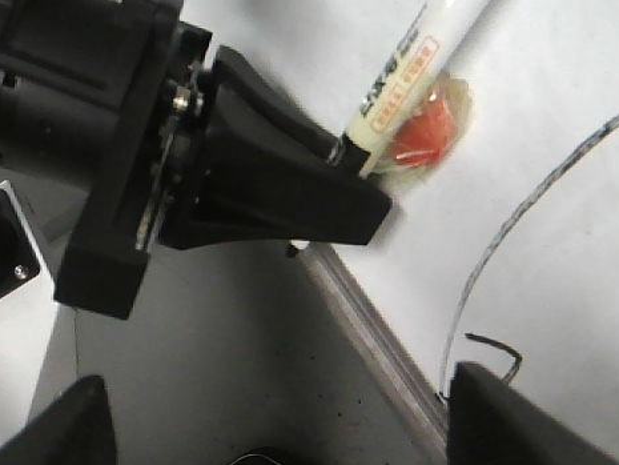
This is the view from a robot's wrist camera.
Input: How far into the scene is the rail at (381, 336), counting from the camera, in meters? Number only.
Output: 0.254
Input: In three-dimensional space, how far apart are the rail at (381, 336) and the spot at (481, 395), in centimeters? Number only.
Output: 15.4
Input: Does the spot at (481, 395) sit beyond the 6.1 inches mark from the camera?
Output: no
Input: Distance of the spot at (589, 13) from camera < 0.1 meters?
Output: no
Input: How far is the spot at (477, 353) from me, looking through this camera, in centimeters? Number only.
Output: 22.4
